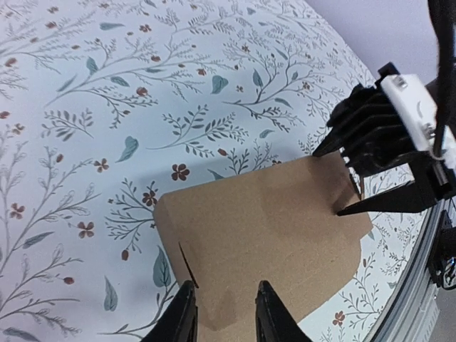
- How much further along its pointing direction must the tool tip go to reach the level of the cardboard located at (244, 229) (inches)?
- The cardboard located at (244, 229): 2.4 inches.
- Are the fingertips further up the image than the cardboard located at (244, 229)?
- No.
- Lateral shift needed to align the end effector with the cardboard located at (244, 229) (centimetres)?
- Roughly 1.2 centimetres right.
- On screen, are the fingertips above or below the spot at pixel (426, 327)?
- The fingertips appear above the spot at pixel (426, 327) in the shot.
